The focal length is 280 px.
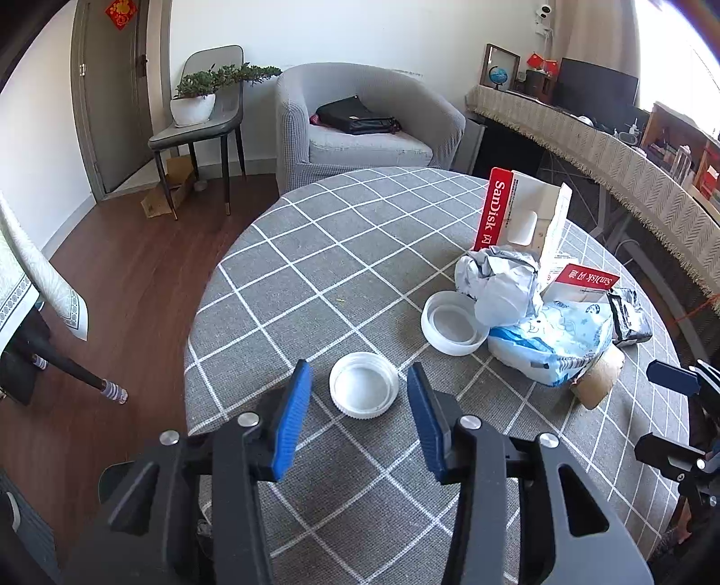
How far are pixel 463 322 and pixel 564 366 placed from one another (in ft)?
0.224

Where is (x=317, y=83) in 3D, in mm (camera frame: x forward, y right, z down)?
(1003, -191, -1007)

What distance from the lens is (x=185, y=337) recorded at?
27.83 inches

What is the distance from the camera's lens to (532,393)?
13.0 cm

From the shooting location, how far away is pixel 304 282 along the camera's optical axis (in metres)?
0.170

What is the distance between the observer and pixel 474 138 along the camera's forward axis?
1.235m

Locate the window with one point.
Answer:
(675, 49)

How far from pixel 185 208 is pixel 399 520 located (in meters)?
1.536

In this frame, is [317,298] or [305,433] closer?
[305,433]

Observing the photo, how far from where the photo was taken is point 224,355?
13.0 cm

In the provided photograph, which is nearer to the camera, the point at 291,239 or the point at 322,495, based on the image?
the point at 322,495

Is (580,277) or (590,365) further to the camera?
(580,277)

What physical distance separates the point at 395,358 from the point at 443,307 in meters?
0.047

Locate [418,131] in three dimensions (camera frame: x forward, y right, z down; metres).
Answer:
(0.999, 0.254, -0.707)

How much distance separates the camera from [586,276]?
0.146m

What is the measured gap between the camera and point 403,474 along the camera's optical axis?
0.329 ft

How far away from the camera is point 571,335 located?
0.118 metres

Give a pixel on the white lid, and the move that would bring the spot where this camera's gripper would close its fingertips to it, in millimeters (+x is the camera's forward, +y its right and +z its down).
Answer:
(363, 391), offset (-5, 3, 9)

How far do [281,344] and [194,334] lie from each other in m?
0.053
